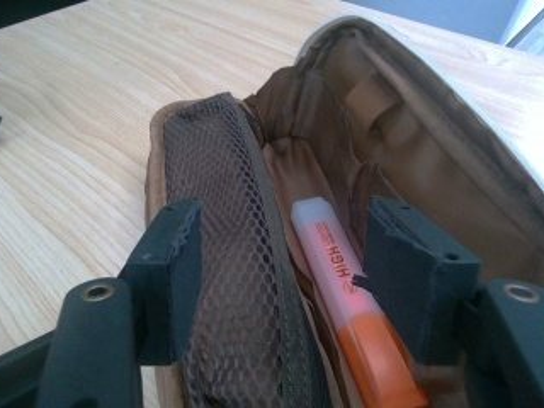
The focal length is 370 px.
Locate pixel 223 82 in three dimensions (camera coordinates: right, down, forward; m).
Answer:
(-0.046, -0.114, 0.344)

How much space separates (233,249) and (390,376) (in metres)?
0.084

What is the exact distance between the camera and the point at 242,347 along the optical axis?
130mm

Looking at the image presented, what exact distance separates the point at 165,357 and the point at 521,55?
0.461 metres

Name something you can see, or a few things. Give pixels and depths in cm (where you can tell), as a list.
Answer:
- brown mesh divider (233, 255)
- highlighter (347, 306): 17.7 cm

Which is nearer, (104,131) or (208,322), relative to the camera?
(208,322)

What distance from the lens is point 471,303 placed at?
7.3cm

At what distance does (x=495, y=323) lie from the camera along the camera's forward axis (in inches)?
2.51

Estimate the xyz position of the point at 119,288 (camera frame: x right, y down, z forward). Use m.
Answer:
(-0.028, 0.015, 0.066)

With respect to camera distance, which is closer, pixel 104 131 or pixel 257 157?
pixel 257 157

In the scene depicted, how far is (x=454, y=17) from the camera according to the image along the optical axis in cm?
159.6

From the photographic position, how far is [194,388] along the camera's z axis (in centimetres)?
12.4

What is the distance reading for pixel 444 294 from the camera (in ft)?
0.243

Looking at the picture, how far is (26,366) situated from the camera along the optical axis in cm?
5.8

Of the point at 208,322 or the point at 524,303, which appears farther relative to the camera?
the point at 208,322

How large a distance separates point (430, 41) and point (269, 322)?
0.395 metres

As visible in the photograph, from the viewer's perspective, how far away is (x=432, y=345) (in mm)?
77
